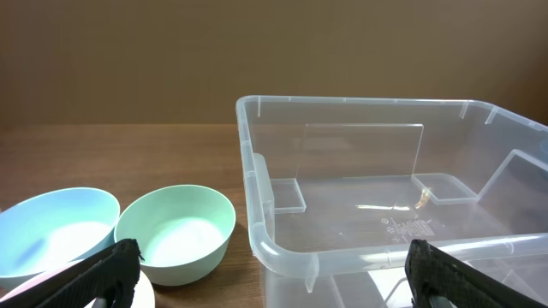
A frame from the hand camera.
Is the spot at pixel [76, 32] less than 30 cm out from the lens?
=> no
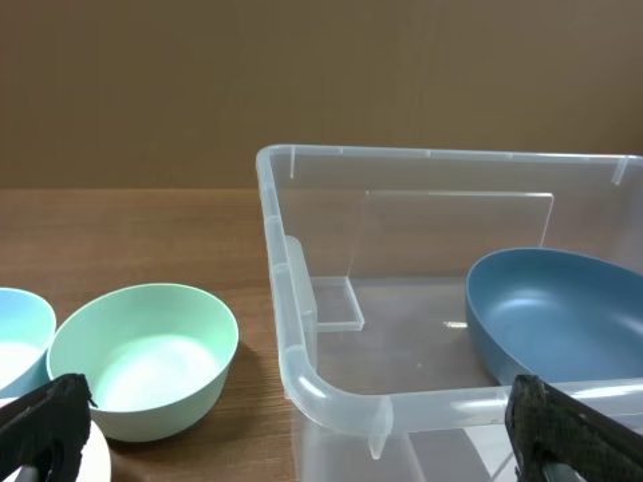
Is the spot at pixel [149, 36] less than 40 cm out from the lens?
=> no
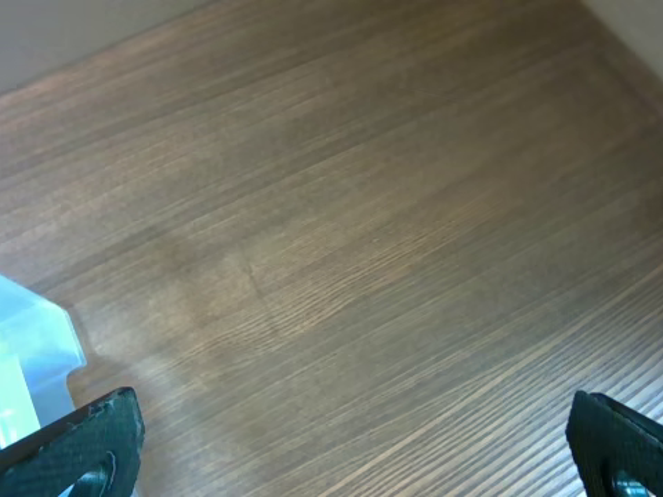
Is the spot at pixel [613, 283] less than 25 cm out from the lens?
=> no
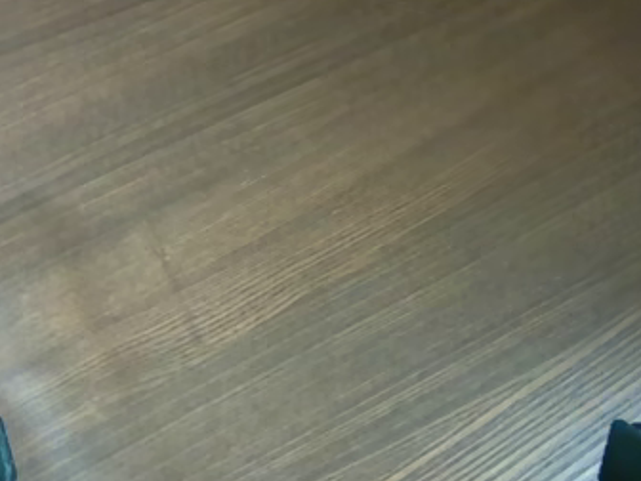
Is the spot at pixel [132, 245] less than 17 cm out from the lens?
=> no
